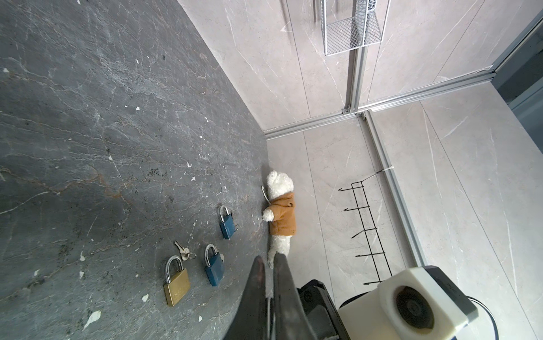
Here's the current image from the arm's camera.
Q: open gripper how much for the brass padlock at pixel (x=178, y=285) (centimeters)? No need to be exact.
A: about 3 centimeters
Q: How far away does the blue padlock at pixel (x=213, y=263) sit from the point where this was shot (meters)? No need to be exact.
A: about 0.33 meters
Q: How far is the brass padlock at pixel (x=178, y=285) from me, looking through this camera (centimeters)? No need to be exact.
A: about 25 centimeters
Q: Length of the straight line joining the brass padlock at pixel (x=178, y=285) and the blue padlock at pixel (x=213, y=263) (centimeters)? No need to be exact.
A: about 8 centimeters
